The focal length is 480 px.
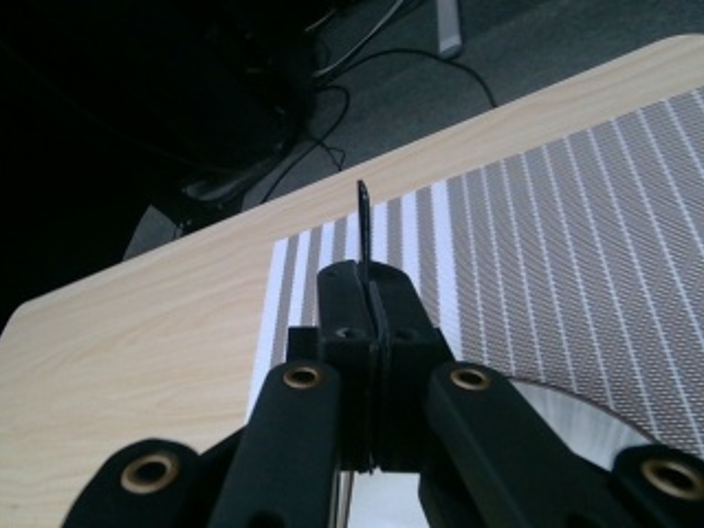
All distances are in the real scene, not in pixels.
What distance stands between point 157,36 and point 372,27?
0.891 metres

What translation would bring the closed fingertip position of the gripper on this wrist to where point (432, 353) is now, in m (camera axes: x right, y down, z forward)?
(0.014, 0.008, -0.032)

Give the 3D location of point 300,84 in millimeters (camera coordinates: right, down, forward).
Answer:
(-191, -655, 1733)

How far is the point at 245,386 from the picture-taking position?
33.2cm

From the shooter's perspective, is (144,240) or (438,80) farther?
(144,240)

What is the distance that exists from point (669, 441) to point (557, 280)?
8.6 cm

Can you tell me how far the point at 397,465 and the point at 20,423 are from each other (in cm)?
54.2

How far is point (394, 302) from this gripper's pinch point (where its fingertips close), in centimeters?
2.1

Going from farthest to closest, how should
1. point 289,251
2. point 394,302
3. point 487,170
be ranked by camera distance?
point 289,251
point 487,170
point 394,302

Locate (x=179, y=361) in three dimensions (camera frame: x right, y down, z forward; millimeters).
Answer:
(-143, 81, 385)

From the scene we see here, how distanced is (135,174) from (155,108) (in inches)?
9.08

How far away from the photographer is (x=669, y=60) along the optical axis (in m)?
0.291

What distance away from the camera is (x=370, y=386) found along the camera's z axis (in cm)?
8.2

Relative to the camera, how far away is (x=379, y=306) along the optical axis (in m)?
0.093

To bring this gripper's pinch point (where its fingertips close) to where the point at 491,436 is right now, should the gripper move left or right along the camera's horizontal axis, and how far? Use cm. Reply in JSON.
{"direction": "right", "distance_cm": 1.8}

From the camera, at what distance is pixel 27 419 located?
0.469 m

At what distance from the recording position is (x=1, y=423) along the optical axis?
494mm

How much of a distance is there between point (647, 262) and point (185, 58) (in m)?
1.413

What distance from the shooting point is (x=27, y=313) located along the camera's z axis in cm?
61.3

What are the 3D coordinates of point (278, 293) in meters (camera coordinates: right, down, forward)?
(-0.057, 0.023, 0.364)

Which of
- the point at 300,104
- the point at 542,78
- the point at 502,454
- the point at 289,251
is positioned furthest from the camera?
the point at 300,104

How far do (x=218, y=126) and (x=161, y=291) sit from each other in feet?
3.956

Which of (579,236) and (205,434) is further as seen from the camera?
(205,434)

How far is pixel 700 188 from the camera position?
244 millimetres

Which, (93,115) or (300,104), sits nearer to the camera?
(93,115)

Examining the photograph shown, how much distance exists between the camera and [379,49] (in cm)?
176.9

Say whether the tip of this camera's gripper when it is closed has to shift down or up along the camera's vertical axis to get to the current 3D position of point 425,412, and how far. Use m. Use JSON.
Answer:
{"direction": "down", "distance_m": 0.018}
